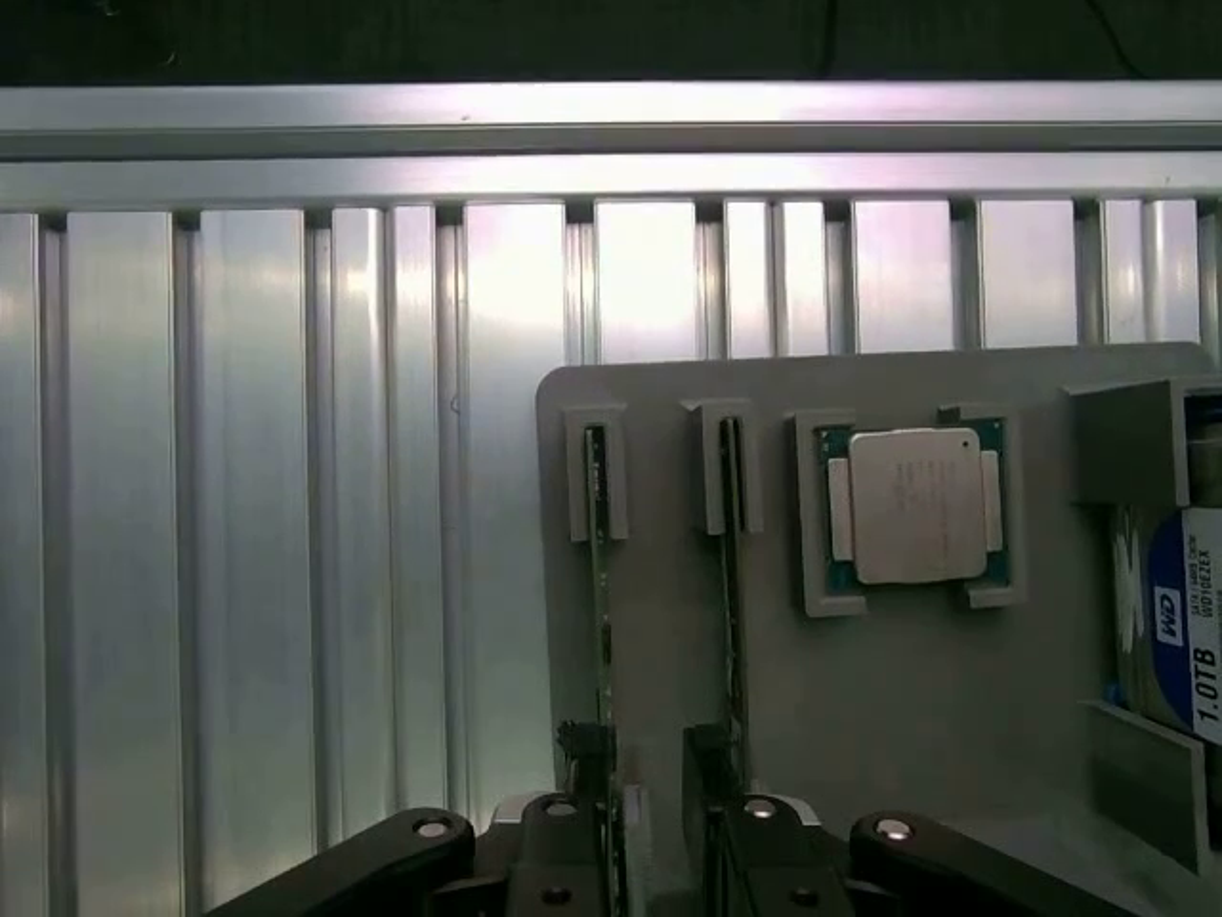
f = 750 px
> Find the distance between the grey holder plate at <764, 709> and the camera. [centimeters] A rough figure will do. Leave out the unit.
22
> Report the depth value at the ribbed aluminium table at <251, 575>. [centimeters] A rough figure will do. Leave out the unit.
22
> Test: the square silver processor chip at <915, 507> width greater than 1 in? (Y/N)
Y
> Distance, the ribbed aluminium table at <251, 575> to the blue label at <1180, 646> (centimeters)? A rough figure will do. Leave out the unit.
26
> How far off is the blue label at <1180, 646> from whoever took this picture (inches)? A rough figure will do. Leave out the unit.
8
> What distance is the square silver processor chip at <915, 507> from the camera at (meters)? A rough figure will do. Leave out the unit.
0.21
